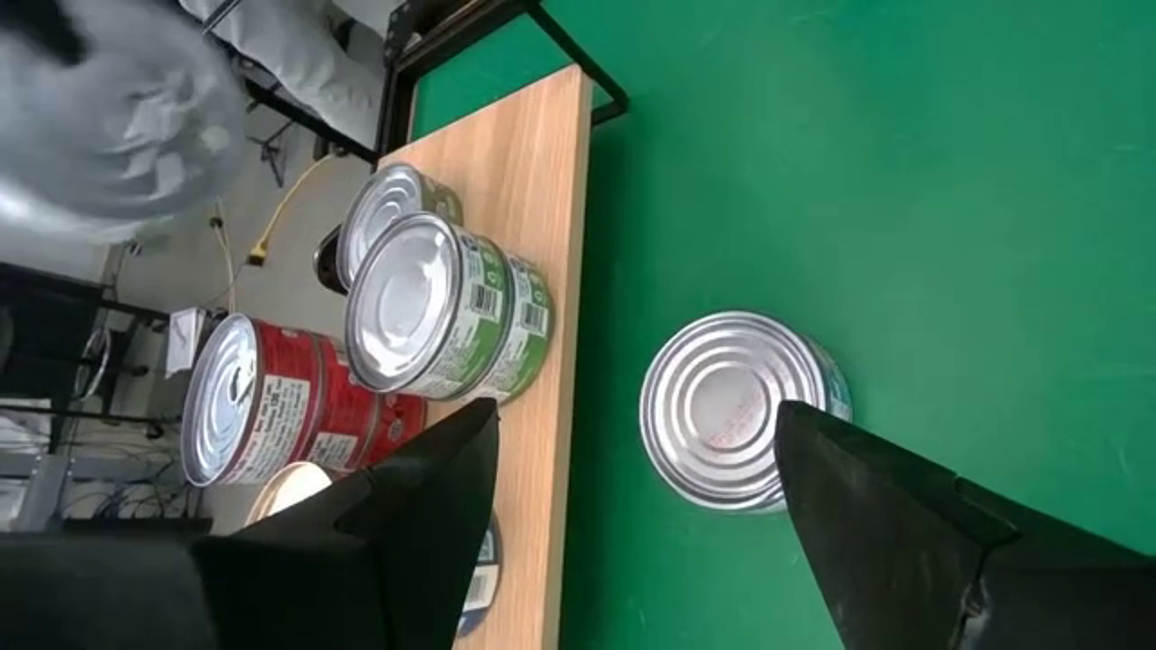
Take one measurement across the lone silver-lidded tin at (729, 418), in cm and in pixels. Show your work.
Real span ≈ 8.2 cm
Opposite edges: (675, 492), (795, 331)
Span in pixels = √((795 - 675)² + (492 - 331)²) = 201 px
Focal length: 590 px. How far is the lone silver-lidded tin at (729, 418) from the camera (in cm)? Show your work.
Distance = focal length × real span / span in pixels = 590 × 8.2 / 201 = 24.1 cm
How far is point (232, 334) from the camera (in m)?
0.295
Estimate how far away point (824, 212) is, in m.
0.268
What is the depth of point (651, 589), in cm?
27.4
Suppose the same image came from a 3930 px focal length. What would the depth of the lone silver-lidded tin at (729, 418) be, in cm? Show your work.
Distance = focal length × real span / span in pixels = 3930 × 8.2 / 201 = 160.3 cm
